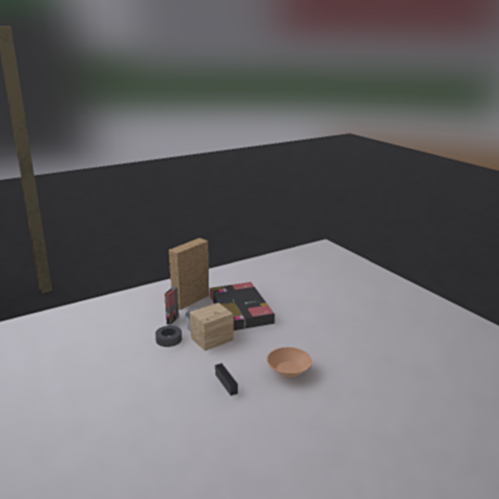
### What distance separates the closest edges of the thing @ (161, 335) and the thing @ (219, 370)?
0.135 meters

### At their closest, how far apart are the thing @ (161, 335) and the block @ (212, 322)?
0.019 meters

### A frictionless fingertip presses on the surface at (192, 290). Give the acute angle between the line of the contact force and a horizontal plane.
0°

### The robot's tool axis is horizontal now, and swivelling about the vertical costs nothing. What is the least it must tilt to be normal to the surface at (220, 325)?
0°

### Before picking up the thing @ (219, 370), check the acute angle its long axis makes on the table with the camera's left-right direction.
64°

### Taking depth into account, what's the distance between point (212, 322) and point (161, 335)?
0.120 meters

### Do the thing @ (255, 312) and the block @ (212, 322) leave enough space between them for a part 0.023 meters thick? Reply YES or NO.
NO

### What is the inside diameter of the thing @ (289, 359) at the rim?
0.084 meters

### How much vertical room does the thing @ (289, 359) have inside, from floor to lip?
0.022 meters

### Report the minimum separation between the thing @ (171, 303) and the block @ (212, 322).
0.075 meters

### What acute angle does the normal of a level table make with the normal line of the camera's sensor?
67°

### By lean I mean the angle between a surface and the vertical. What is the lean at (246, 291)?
90°

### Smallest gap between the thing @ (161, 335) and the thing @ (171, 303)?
0.031 meters

